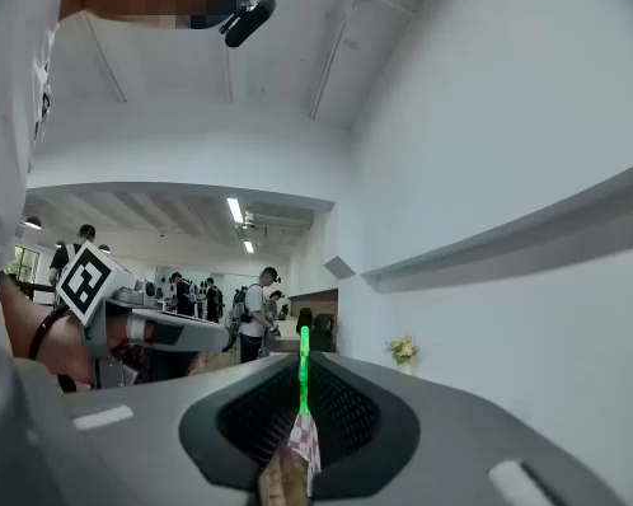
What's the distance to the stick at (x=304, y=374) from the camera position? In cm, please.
about 10.0 centimeters
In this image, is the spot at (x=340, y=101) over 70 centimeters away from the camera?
yes
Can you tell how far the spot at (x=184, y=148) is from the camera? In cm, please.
about 150.9 centimeters
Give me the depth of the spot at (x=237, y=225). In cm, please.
about 423.9 centimeters
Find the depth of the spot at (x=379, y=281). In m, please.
about 1.494 meters
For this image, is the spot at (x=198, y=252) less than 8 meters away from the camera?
yes
